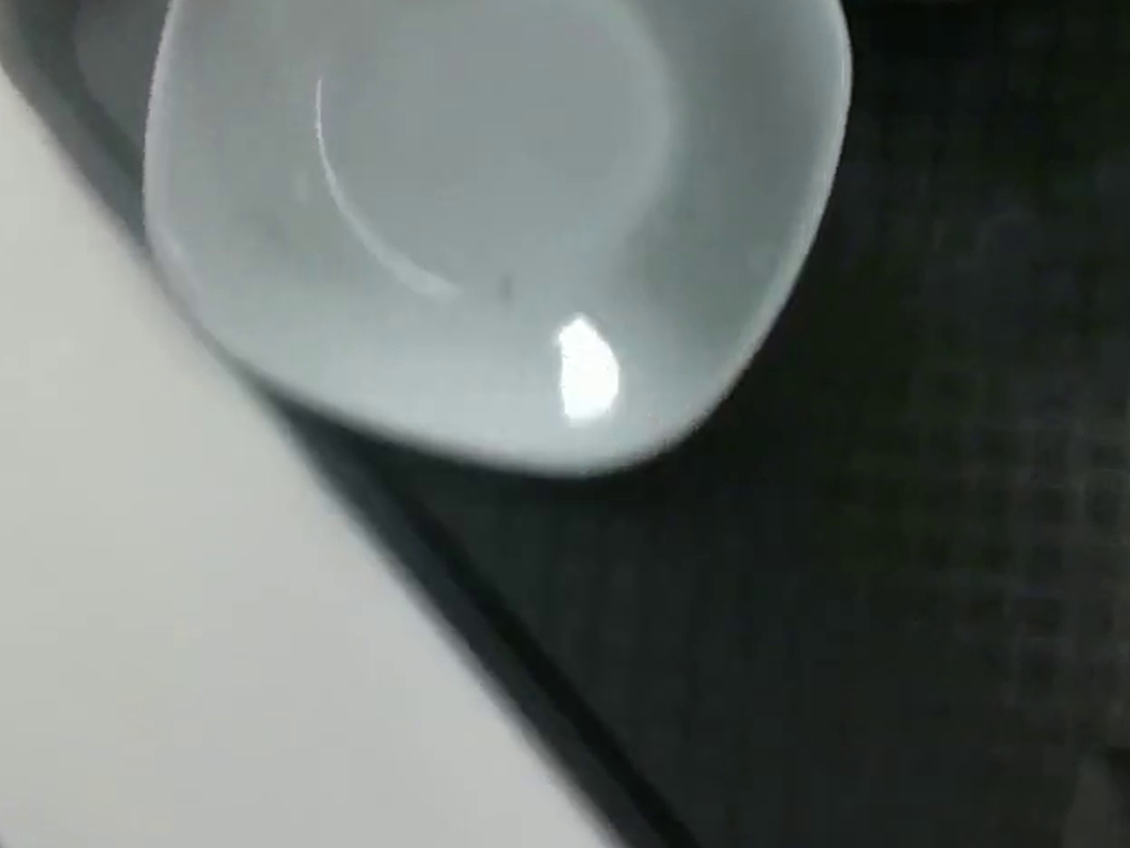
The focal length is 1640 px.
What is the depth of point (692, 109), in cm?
33.6
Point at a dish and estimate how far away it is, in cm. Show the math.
Pixel: (498, 134)
Endpoints: (171, 11), (813, 232)
Apparent size = sqrt((813 - 171)**2 + (232 - 11)**2) = 679 px
Actual size ~ 13.3 cm
Distance = focal length * actual size / apparent size = 1640 * 13.3 / 679 = 32.1 cm
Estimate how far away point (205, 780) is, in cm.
34.3
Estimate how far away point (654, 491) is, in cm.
33.9
